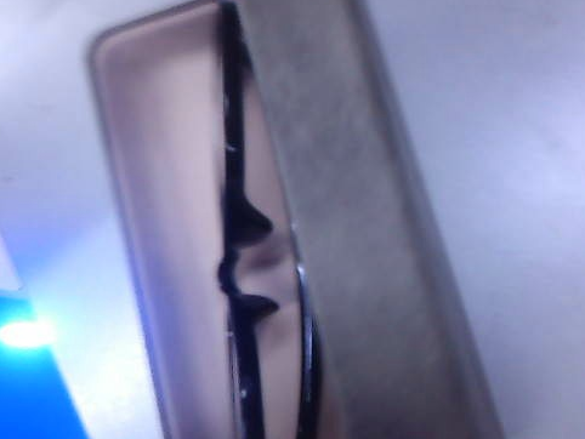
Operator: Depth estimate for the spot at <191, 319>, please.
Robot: The depth is 16.9 cm.
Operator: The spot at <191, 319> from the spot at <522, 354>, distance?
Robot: It's about 9.4 cm.
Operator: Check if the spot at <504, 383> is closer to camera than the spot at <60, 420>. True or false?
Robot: True.
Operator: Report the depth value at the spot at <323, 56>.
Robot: Its depth is about 7.6 cm.
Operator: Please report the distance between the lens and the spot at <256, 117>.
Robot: Its depth is about 16.7 cm.
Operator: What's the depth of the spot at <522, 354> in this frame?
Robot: It's about 13.8 cm away.
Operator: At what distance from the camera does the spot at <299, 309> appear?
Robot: About 15.3 cm from the camera.
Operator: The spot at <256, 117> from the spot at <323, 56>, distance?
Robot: roughly 9.3 cm
